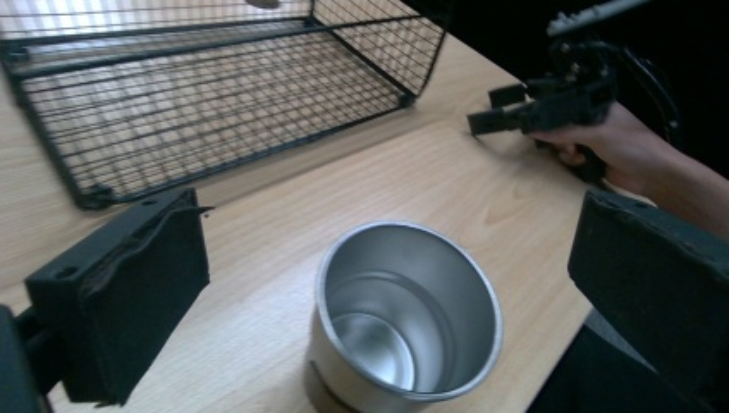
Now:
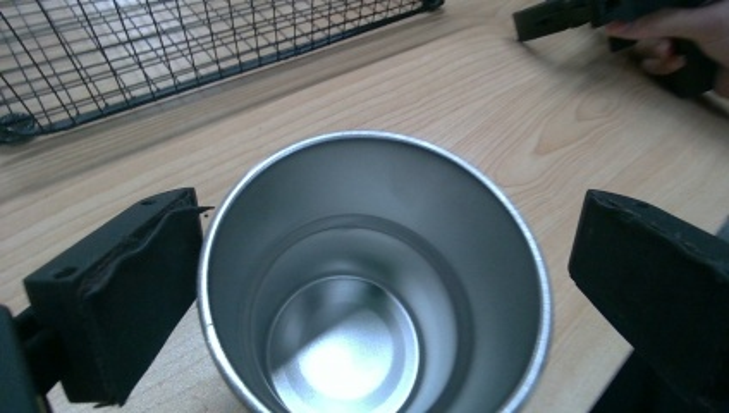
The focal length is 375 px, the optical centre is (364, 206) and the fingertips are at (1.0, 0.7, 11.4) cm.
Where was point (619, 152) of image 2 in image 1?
[544, 222]
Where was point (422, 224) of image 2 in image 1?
[421, 277]
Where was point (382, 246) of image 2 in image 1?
[391, 292]
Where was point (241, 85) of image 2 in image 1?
[268, 164]
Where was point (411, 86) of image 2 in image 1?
[395, 169]
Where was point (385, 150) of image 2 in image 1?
[404, 231]
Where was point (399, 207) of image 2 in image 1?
[406, 266]
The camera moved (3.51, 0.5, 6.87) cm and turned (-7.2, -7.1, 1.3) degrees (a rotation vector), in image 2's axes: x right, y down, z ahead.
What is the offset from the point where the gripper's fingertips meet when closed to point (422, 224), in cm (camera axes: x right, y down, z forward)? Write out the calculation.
Match in image 1: (421, 277)
Lens distortion: small
With the camera's turn undone = (421, 277) rotated by (7.2, 7.1, -1.3) degrees = (470, 228)
Shift in x = 470 - 422 = 48 px
Pixels from centre = 470 - 364 = 106 px
Depth = (focal length * move right - pixels from centre * move ahead) / shift = (375 * 3.51 - 106 * 6.87) / 48 = (1316.25 - 728.22) / 48 = 588.03 / 48 = 12.3 cm
Right of the camera = (x - centre x) * depth / focal length = (422 - 364) * 12.3 / 375 = 1.9 cm
Down from the camera = (y - centre y) * depth / focal length = (224 - 206) * 12.3 / 375 = 0.6 cm
From the fingertips = (right, down, depth) - fingertips = (1.9, 0.6, 12.3) - (1.0, 0.7, 11.4) = (0.9, -0.1, 0.9) cm
Between the fingers? maybe
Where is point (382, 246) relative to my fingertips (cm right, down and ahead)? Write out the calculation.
Match in image 1: (391, 292)
Lens distortion: small
With the camera's turn undone = (391, 292) rotated by (7.2, 7.1, -1.3) degrees = (439, 243)
Shift in x = 439 - 382 = 57 px
Pixels from centre = 439 - 364 = 75 px
Depth = (focal length * move right - pixels from centre * move ahead) / shift = (375 * 3.51 - 75 * 6.87) / 57 = (1316.25 - 515.25) / 57 = 801 / 57 = 14.1 cm
Right of the camera = (x - centre x) * depth / focal length = (382 - 364) * 14.1 / 375 = 0.7 cm
Down from the camera = (y - centre y) * depth / focal length = (246 - 206) * 14.1 / 375 = 1.5 cm
From the fingertips = (right, down, depth) - fingertips = (0.7, 1.5, 14.1) - (1.0, 0.7, 11.4) = (-0.3, 0.8, 2.7) cm
Between the fingers? no
